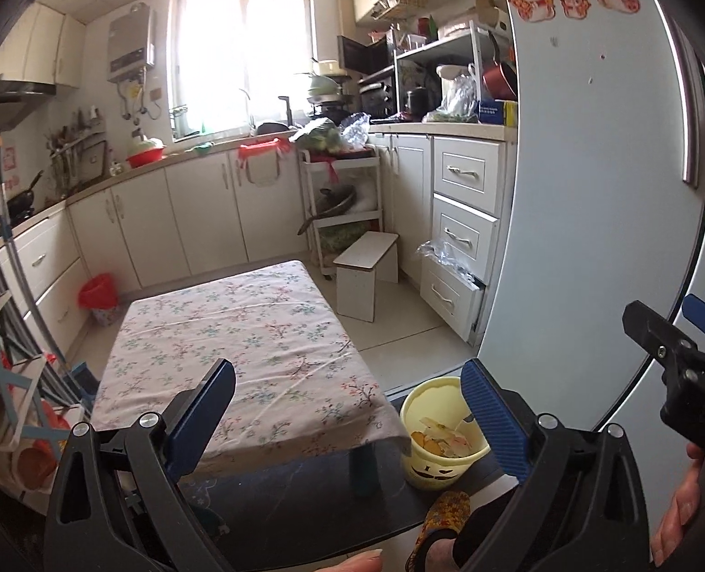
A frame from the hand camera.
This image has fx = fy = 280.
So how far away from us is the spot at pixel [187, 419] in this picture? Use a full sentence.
Seen from the camera, the spot at pixel [187, 419] lies at a depth of 71 mm.

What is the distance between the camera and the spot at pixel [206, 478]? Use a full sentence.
The z-distance from the camera to the spot at pixel [206, 478] is 271 mm.

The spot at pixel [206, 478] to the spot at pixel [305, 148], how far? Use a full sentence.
The estimated distance from the spot at pixel [305, 148] to the spot at pixel [206, 478] is 1262 mm.

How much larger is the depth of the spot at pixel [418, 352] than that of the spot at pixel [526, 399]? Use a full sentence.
The distance from the camera to the spot at pixel [418, 352] exceeds that to the spot at pixel [526, 399] by 483 mm.

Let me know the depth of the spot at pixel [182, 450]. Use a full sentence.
The spot at pixel [182, 450] lies at roughly 64 mm from the camera.

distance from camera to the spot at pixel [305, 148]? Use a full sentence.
The z-distance from the camera to the spot at pixel [305, 148] is 1168 mm.

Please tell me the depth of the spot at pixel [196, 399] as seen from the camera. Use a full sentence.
Judging by eye, the spot at pixel [196, 399] is 80 mm from the camera.

